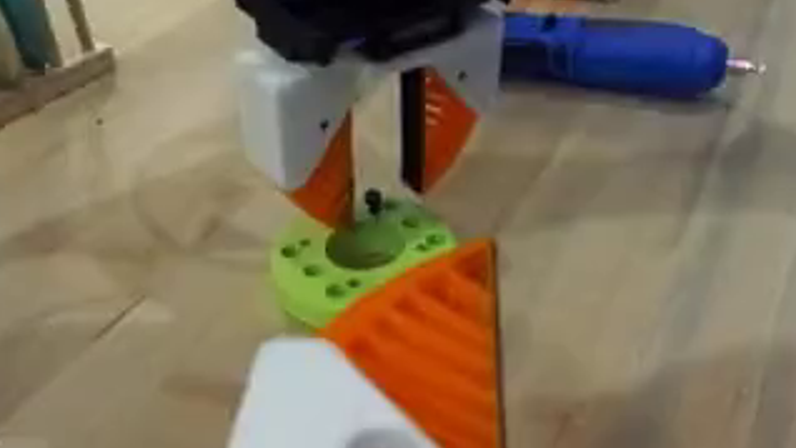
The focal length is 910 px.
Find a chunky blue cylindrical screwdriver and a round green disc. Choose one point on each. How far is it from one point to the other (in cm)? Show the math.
Chunky blue cylindrical screwdriver: at (624, 56), depth ≈ 58.0 cm
Round green disc: at (336, 266), depth ≈ 42.6 cm
Difference across the image ≈ 20.1 cm
Depth difference = 58.0 - 42.6 = 15.4 cm
Straight-line distance = √(difference across the image² + depth difference²) = √(20.1² + 15.4²) = 25.3 cm
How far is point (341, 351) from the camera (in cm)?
15.5
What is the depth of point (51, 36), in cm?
57.6
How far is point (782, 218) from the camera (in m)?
0.497
